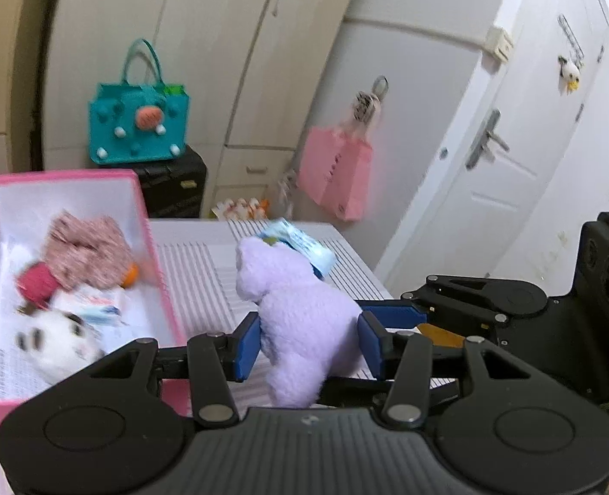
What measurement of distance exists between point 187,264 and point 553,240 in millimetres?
1710

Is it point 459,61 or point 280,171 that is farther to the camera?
point 280,171

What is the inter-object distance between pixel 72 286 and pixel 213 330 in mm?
172

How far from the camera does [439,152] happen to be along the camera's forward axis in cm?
84.9

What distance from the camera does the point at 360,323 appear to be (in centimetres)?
14.6

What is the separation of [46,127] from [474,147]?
138.3 cm

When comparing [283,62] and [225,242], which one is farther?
[283,62]

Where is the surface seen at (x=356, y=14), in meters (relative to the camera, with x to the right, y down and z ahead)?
(0.213, -0.957, 1.055)

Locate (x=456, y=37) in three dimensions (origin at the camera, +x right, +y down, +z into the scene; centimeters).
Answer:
(44.9, -62.3, 72.4)

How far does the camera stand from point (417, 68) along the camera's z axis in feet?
2.838

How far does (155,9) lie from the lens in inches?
27.66

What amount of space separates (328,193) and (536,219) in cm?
117.2

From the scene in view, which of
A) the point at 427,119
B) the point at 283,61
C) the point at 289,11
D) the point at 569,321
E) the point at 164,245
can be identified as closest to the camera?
the point at 569,321

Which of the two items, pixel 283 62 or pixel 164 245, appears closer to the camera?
pixel 164 245

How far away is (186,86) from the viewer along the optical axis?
3.115ft

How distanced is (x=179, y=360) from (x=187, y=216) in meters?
1.020

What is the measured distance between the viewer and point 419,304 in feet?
0.647

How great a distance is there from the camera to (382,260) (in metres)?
1.074

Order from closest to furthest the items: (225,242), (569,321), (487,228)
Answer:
(569,321) → (225,242) → (487,228)

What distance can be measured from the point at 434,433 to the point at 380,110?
110.8 cm

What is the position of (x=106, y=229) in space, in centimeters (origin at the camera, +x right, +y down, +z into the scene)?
(-22.5, -2.0, 31.5)

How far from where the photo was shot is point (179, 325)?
34.4 cm

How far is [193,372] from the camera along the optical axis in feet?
0.260
